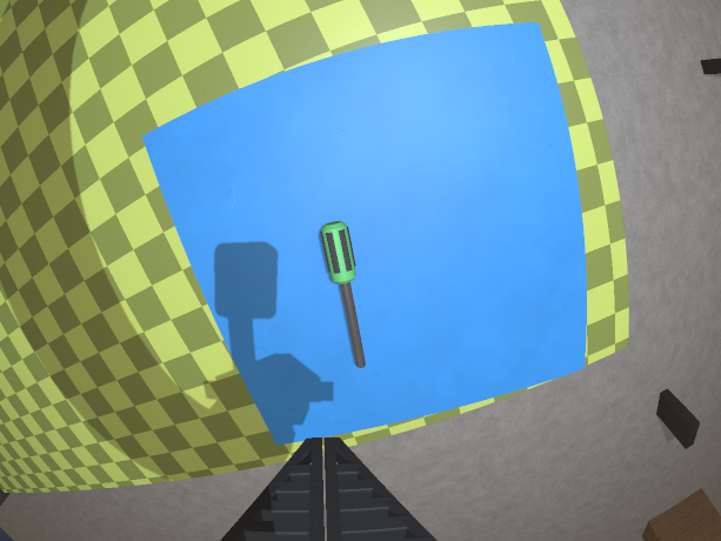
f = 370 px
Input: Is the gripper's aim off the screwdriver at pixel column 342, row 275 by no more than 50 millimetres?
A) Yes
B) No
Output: A) Yes
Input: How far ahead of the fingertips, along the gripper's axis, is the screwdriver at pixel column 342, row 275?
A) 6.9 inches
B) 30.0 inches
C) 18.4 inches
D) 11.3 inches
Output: A) 6.9 inches
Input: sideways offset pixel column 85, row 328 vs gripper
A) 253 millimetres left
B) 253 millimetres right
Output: A) 253 millimetres left
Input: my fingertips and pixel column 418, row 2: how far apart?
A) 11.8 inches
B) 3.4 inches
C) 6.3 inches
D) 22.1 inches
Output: A) 11.8 inches
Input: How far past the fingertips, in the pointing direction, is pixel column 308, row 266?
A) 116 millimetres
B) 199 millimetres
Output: B) 199 millimetres
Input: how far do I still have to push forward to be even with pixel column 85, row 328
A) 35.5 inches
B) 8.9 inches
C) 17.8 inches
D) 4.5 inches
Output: B) 8.9 inches
